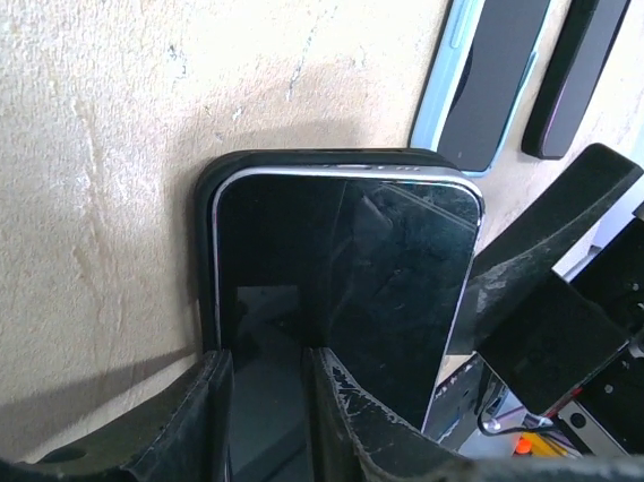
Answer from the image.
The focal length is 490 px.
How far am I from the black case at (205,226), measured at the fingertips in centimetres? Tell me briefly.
4.6 cm away.
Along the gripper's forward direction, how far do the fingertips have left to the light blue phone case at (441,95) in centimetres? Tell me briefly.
Roughly 9.6 cm ahead of the tips.
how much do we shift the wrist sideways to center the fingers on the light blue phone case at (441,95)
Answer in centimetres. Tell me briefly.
Just about 6.5 cm right.
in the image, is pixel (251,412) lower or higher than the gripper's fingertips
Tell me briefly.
In the image, pixel (251,412) appears lower than the gripper's fingertips.
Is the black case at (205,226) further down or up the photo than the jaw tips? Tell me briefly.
In the photo, the black case at (205,226) appears further up.
